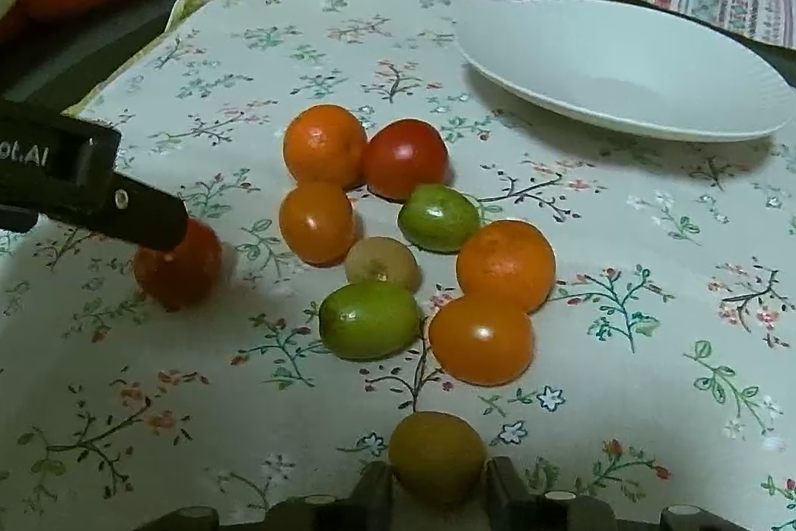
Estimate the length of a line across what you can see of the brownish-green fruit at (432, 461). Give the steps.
Real size ≈ 2.4 cm
Endpoints: (415, 497), (456, 416)
Apparent size = √((456 − 415)² + (497 − 416)²) = 91 px
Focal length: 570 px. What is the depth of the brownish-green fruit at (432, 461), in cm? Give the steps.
Depth = focal length × real size / apparent size = 570 × 2.4 / 91 = 15.0 cm
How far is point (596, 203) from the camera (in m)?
0.261
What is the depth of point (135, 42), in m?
0.400
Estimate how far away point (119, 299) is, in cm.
22.3
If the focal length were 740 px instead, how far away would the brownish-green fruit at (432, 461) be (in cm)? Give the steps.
Depth = focal length × real size / apparent size = 740 × 2.4 / 91 = 19.5 cm
